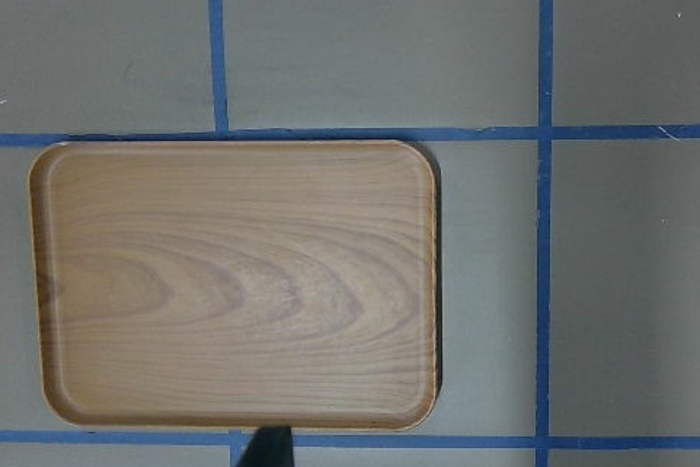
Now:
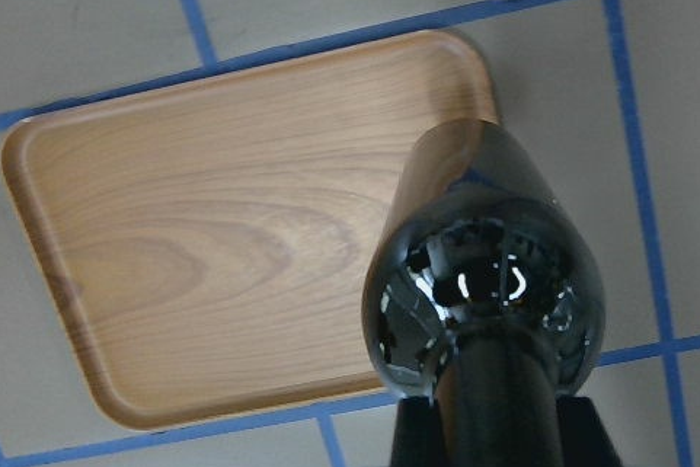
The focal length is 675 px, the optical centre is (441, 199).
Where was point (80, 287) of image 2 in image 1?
[62, 288]
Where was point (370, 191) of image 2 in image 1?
[322, 258]
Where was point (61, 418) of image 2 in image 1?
[10, 401]
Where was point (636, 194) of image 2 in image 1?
[539, 305]
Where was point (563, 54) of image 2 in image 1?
[499, 182]
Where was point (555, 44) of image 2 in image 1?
[494, 172]
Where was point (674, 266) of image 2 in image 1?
[560, 374]
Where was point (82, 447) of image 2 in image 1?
[19, 431]
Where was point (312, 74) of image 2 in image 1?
[299, 155]
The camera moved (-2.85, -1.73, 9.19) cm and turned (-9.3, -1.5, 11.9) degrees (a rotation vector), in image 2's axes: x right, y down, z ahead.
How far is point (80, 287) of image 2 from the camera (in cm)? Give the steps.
In image 1: (62, 288)
Lens distortion: small
Without the rotation = (62, 288) rotated by (9.3, 1.5, -11.9) degrees = (105, 250)
Shift in y = 250 - 287 = -37 px
Pixels from centre = 250 - 199 = 51 px
Depth = (focal length * move down - pixels from centre * move ahead) / shift = (675 * (-1.73) - 51 * 9.19) / (-37) = (-1167.75 - 468.69) / (-37) = -1636.44 / (-37) = 44.2 cm
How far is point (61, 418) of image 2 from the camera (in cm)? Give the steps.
In image 1: (10, 401)
Lens distortion: small
Without the rotation = (10, 401) rotated by (9.3, 1.5, -11.9) degrees = (89, 362)
Shift in y = 362 - 418 = -56 px
Pixels from centre = 362 - 199 = 163 px
Depth = (focal length * move down - pixels from centre * move ahead) / shift = (675 * (-1.73) - 163 * 9.19) / (-56) = (-1167.75 - 1497.97) / (-56) = -2665.72 / (-56) = 47.6 cm
